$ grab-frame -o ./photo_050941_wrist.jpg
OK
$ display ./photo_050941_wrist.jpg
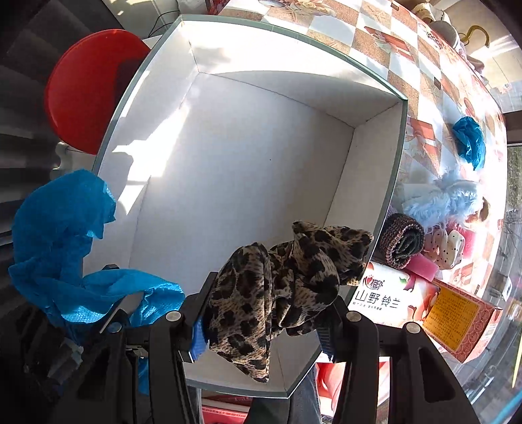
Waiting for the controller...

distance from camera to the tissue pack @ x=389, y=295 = 16.7 cm
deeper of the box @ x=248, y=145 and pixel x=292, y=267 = the box @ x=248, y=145
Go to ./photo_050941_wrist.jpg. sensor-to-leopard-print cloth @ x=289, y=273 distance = 8.7 cm
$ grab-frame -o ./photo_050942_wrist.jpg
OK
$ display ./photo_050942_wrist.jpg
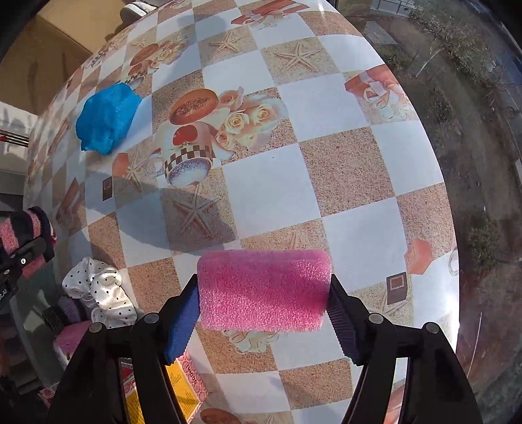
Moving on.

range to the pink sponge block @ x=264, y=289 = 9.6 cm
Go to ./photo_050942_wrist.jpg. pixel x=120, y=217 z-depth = 18.5 cm
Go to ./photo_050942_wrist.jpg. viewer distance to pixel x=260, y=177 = 16.4 cm
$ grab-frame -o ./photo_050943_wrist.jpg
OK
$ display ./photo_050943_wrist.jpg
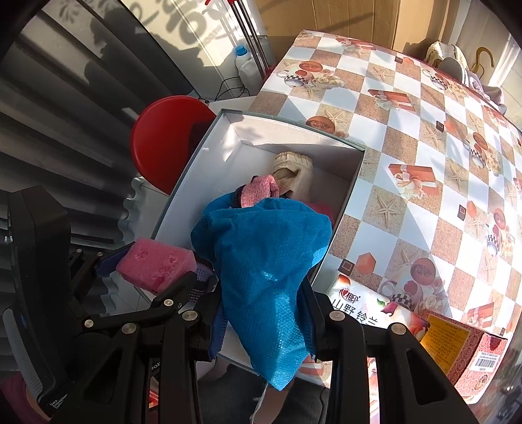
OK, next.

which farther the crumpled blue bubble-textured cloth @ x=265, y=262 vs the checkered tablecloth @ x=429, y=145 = the checkered tablecloth
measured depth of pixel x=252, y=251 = 8.2 cm
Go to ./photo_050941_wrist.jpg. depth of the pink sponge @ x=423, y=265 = 17.1 cm
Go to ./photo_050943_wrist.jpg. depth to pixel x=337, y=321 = 6.8 cm
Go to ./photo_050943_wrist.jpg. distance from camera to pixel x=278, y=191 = 28.0 cm
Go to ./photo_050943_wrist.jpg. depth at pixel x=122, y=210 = 102.0 cm
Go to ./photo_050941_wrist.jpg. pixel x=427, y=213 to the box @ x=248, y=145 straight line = 22.1 cm
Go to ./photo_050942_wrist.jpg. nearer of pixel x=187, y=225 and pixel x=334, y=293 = pixel x=334, y=293
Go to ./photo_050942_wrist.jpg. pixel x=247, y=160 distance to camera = 16.7 cm
